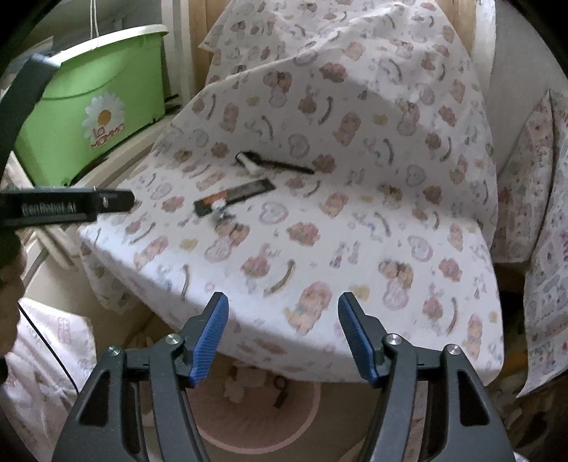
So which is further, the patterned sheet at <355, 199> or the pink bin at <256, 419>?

the pink bin

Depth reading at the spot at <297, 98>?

0.238 m

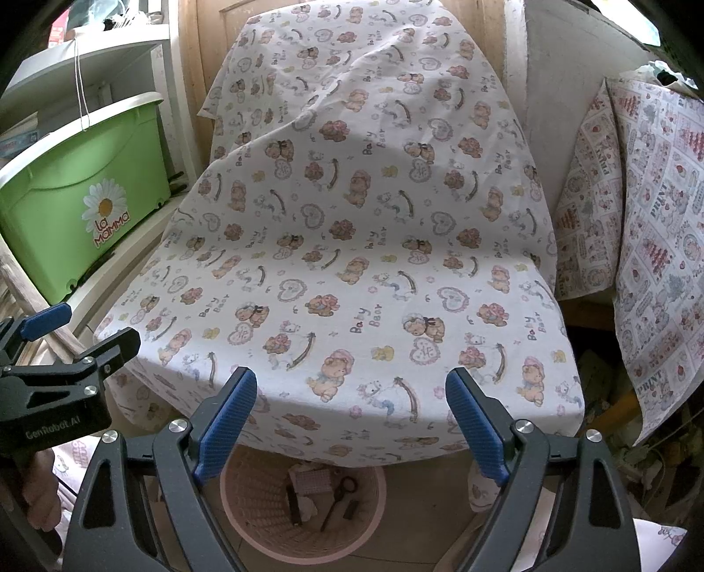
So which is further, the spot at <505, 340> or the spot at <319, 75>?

the spot at <319, 75>

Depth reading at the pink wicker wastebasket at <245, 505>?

0.311 m

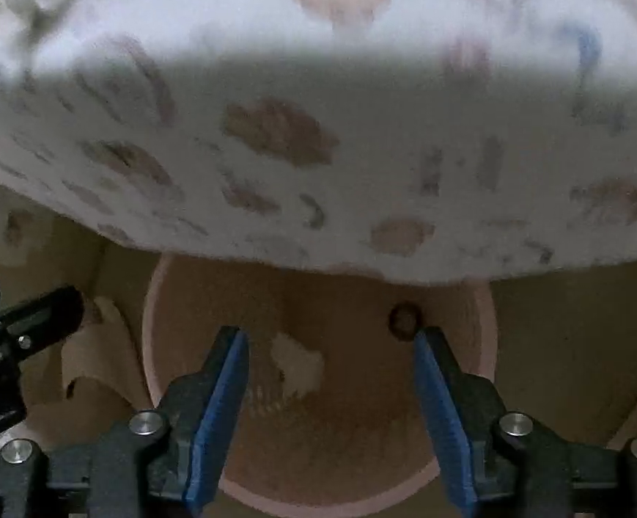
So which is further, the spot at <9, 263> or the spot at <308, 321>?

the spot at <308, 321>

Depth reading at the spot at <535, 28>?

0.072 m

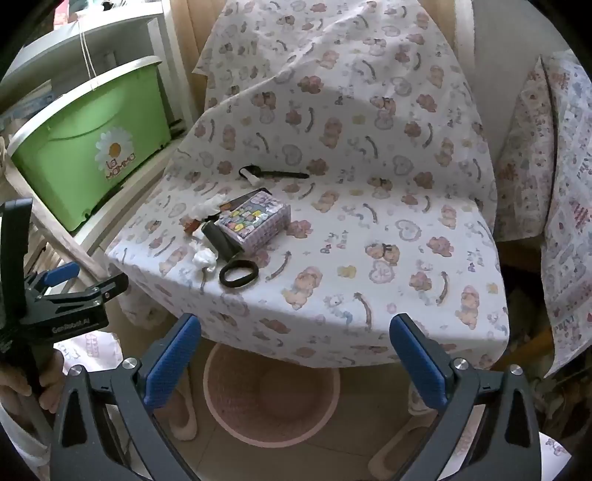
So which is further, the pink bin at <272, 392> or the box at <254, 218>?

the pink bin

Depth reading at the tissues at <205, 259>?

0.230 m

